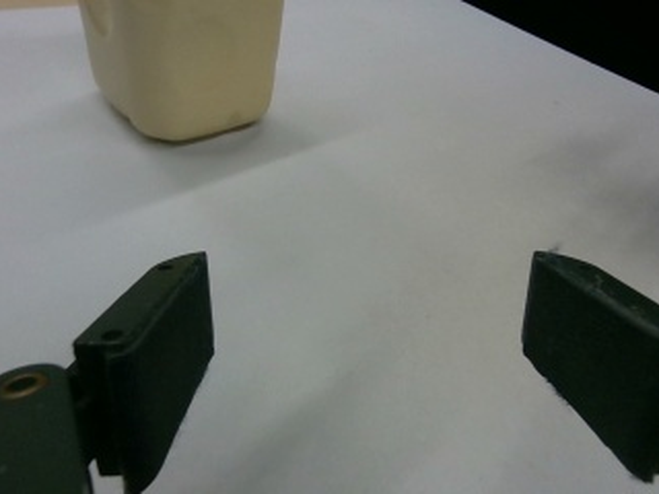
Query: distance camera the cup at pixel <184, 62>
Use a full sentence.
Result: Along the camera's viewing axis, the cup at pixel <184, 62> is 8.2 inches out.
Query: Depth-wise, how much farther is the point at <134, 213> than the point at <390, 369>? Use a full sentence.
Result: The depth of the point at <134, 213> exceeds that of the point at <390, 369> by 1.3 inches.
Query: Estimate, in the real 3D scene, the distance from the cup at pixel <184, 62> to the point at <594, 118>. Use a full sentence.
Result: Measured in 3D, the distance from the cup at pixel <184, 62> to the point at <594, 118> is 13.9 inches.
